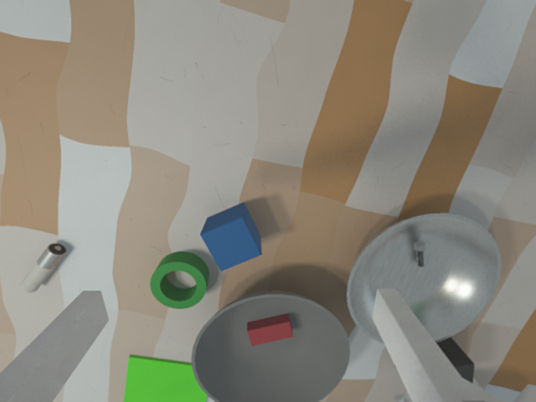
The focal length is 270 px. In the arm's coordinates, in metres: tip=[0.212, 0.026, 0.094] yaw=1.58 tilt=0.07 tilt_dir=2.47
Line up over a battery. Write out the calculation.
Battery: pixel (43, 267)
Spot straight below the gripper: (247, 199)
Error right in the picture ≈ -0.176 m
Error up in the picture ≈ -0.053 m
Picture right, in the arm's axes = (cos(yaw), sin(yaw)) = (cos(1.58), sin(1.58)) = (-0.009, 1.000)
Picture up, in the arm's axes = (-sin(yaw), cos(yaw)) = (-1.000, -0.009)
Move = error right · picture right + error up · picture up = -0.176 · (-0.009, 1.000) + (-0.053) · (-1.000, -0.009) = (0.055, -0.176) m
New position = tip + move = (0.212, 0.026) + (0.055, -0.176) = (0.267, -0.150) m
Distance to move = √(0.055² + (-0.176)²) = 0.184 m
Lined up before the move (within 0.02 m)? 0.184 ≥ 0.02, so no
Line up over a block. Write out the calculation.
Block: pixel (232, 237)
Spot straight below the gripper: (247, 199)
Error right in the picture ≈ -0.011 m
Error up in the picture ≈ -0.020 m
Picture right, in the arm's axes = (cos(yaw), sin(yaw)) = (cos(1.58), sin(1.58)) = (-0.009, 1.000)
Picture up, in the arm's axes = (-sin(yaw), cos(yaw)) = (-1.000, -0.009)
Move = error right · picture right + error up · picture up = -0.011 · (-0.009, 1.000) + (-0.020) · (-1.000, -0.009) = (0.020, -0.011) m
New position = tip + move = (0.212, 0.026) + (0.020, -0.011) = (0.232, 0.015) m
Distance to move = √(0.020² + (-0.011)²) = 0.023 m
Lined up before the move (within 0.02 m)? 0.023 ≥ 0.02, so no
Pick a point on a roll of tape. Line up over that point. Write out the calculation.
Roll of tape: pixel (174, 292)
Spot straight below the gripper: (247, 199)
Error right in the picture ≈ -0.070 m
Error up in the picture ≈ -0.088 m
Picture right, in the arm's axes = (cos(yaw), sin(yaw)) = (cos(1.58), sin(1.58)) = (-0.009, 1.000)
Picture up, in the arm's axes = (-sin(yaw), cos(yaw)) = (-1.000, -0.009)
Move = error right · picture right + error up · picture up = -0.070 · (-0.009, 1.000) + (-0.088) · (-1.000, -0.009) = (0.089, -0.069) m
New position = tip + move = (0.212, 0.026) + (0.089, -0.069) = (0.301, -0.043) m
Distance to move = √(0.089² + (-0.069)²) = 0.113 m
Lined up before the move (within 0.02 m)? 0.113 ≥ 0.02, so no
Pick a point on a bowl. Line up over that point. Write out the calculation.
Bowl: pixel (273, 363)
Spot straight below the gripper: (247, 199)
Error right in the picture ≈ 0.023 m
Error up in the picture ≈ -0.183 m
Picture right, in the arm's axes = (cos(yaw), sin(yaw)) = (cos(1.58), sin(1.58)) = (-0.009, 1.000)
Picture up, in the arm's axes = (-sin(yaw), cos(yaw)) = (-1.000, -0.009)
Move = error right · picture right + error up · picture up = 0.023 · (-0.009, 1.000) + (-0.183) · (-1.000, -0.009) = (0.183, 0.025) m
New position = tip + move = (0.212, 0.026) + (0.183, 0.025) = (0.395, 0.051) m
Distance to move = √(0.183² + 0.025²) = 0.185 m
Lined up before the move (within 0.02 m)? 0.185 ≥ 0.02, so no
